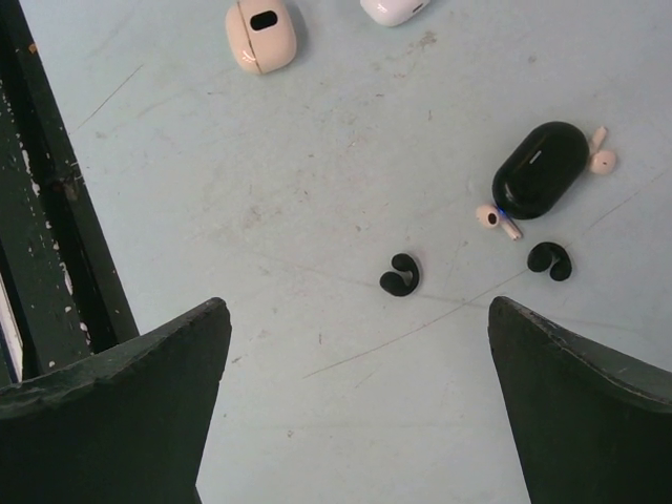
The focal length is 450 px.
depth of the table at (225, 211)
[cm] Just the number.
31.7

Which of the two, the surface at (156, 316) or the surface at (218, 316), is further from the camera?
surface at (156, 316)

From where the camera stands, is the surface at (627, 441) or the surface at (103, 307) closer?
surface at (627, 441)

How much is the distance from the surface at (218, 316) to the table at (225, 211) in cm? Just the number.
18.7

What's the 3D distance the surface at (160, 170) to the surface at (627, 441) in cm? Just the number.
32.5

Distance of the surface at (103, 307) relative to the surface at (125, 248) in cm? Just the number.
4.4

Distance of the surface at (160, 170) from the lens in cm? Just the number.
33.0

So how far away from us is the surface at (496, 292) in this picture in cm? Just the number.
27.9

